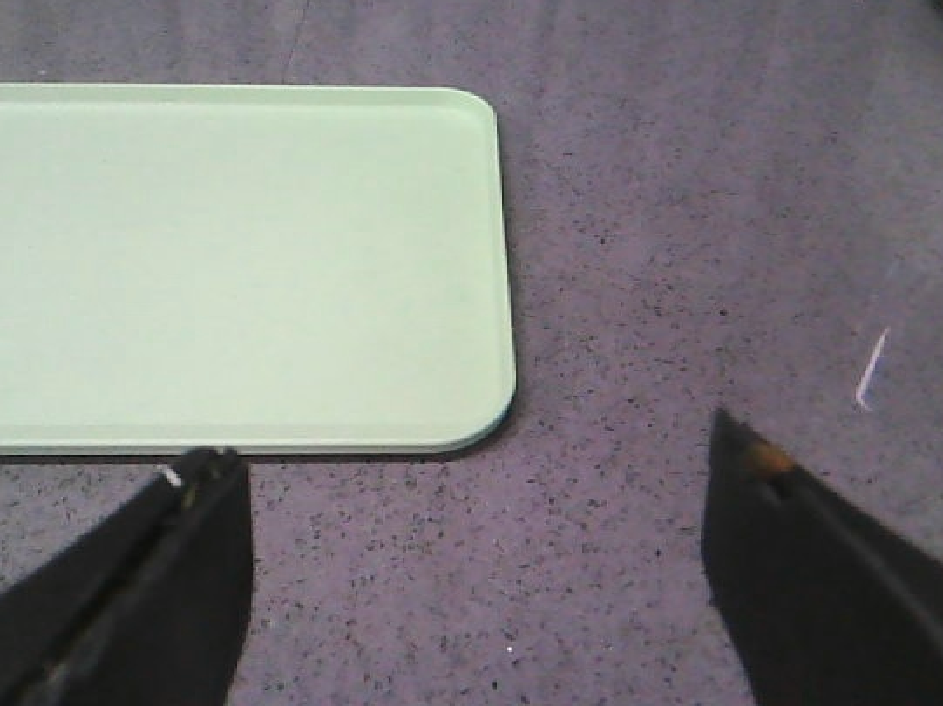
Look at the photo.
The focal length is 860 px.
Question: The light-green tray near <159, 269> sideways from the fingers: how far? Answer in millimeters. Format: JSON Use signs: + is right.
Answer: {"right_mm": -144}

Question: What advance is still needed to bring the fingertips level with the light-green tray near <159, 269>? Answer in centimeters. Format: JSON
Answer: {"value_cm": 28.0}

